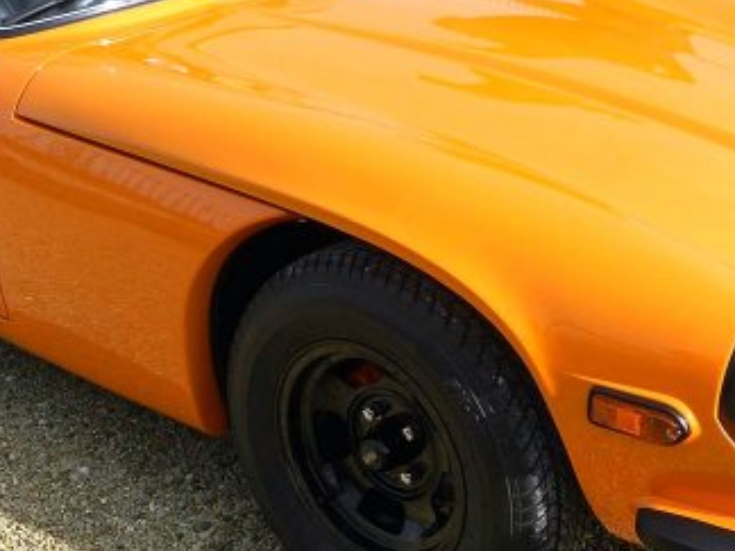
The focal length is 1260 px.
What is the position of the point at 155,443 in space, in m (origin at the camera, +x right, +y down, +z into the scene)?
(-0.52, 0.41, 3.12)

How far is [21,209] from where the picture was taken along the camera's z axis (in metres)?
2.73

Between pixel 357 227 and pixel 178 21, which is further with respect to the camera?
pixel 178 21

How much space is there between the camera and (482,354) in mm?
2062

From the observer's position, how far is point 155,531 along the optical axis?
278 cm

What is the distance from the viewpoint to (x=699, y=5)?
3255mm

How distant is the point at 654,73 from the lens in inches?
105

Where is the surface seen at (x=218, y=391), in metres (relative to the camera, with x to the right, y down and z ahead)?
(-0.31, 0.24, 2.61)

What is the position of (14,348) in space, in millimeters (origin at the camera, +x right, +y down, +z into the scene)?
(-1013, 207, 3625)

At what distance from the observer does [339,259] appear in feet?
7.29

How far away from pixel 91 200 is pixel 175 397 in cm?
44

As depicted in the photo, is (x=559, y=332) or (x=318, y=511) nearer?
(x=559, y=332)

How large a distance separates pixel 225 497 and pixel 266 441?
478mm

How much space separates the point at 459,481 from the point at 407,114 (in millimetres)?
691

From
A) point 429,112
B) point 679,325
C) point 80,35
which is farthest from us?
point 80,35

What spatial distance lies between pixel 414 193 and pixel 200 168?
0.46 meters

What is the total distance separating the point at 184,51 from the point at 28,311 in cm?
70

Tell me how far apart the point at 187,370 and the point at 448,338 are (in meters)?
0.70

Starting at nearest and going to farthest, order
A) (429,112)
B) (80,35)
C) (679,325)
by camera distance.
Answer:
(679,325)
(429,112)
(80,35)

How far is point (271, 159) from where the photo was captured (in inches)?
90.8

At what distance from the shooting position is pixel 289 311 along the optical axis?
7.45 feet

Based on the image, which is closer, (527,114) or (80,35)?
(527,114)

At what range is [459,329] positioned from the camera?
2076 mm
